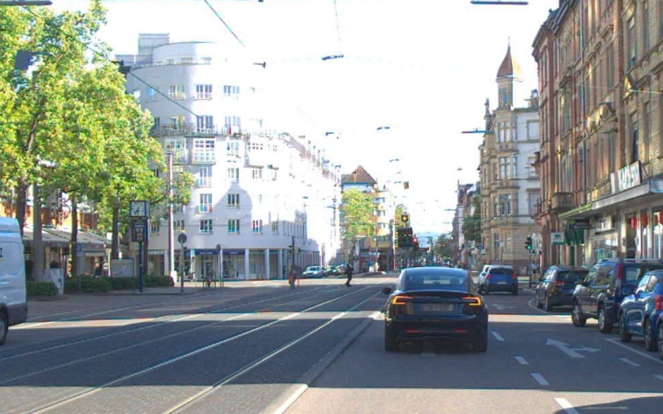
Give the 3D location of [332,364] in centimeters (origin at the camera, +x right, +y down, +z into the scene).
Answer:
(2, 228, 1665)

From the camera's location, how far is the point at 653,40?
3967 cm

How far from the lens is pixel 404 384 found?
14272 mm

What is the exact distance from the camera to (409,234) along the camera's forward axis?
6391cm

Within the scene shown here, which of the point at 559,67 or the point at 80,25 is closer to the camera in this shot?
the point at 80,25

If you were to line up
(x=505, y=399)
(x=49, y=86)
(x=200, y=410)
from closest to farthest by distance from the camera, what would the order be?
1. (x=200, y=410)
2. (x=505, y=399)
3. (x=49, y=86)

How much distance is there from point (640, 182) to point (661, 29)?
6.48 metres

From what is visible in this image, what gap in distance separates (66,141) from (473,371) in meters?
53.3

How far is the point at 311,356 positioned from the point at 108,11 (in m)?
44.4

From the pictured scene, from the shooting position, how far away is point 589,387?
545 inches

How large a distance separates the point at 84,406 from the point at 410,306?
7027 millimetres

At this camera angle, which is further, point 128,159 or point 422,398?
point 128,159

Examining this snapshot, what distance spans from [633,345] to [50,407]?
478 inches

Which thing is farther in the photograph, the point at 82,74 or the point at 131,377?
the point at 82,74

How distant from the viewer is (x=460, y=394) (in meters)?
13.3

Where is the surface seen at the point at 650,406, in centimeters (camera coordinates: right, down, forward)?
(363, 218, 1212)

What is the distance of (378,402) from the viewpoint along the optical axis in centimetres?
1267

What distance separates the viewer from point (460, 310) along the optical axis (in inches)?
722

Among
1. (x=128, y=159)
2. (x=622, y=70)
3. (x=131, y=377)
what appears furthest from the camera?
(x=128, y=159)

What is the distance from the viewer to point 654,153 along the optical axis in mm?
39913

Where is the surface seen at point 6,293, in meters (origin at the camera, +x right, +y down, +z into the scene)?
(-6.94, 1.80, 24.48)

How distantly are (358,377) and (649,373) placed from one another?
171 inches

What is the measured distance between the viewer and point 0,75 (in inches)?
1963
